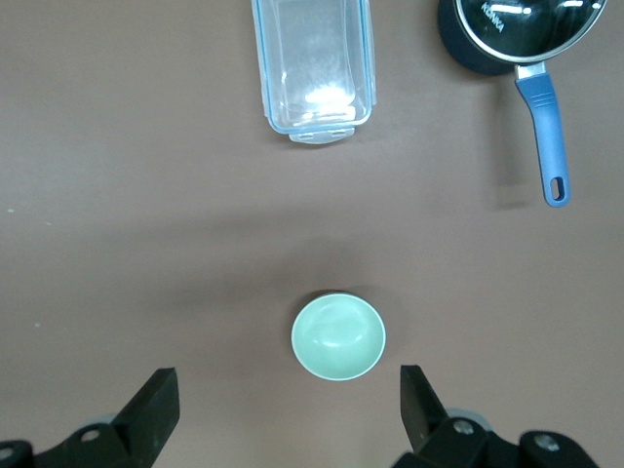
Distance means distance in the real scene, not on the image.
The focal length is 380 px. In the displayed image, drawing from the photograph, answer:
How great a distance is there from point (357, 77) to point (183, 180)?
28.6 centimetres

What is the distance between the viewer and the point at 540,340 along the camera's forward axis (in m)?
0.59

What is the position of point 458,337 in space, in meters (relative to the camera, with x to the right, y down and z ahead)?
(0.227, 0.161, 0.590)

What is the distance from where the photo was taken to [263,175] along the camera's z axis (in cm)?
55.1

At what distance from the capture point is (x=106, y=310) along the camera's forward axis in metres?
0.60

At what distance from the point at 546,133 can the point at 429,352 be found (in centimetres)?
35.6

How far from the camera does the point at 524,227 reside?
1.817 ft

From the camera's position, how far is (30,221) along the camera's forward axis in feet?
1.88

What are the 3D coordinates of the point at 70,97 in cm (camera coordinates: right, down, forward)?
(-35.1, -20.0, 53.8)

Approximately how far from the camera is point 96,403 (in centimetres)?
63.1

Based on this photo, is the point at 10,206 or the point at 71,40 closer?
the point at 71,40

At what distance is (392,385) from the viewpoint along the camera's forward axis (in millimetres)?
610

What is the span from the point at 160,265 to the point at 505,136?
1.786 feet

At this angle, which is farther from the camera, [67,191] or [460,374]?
[460,374]

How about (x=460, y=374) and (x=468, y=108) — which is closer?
(x=468, y=108)

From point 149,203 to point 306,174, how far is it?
0.787 feet

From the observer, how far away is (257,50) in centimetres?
52.0
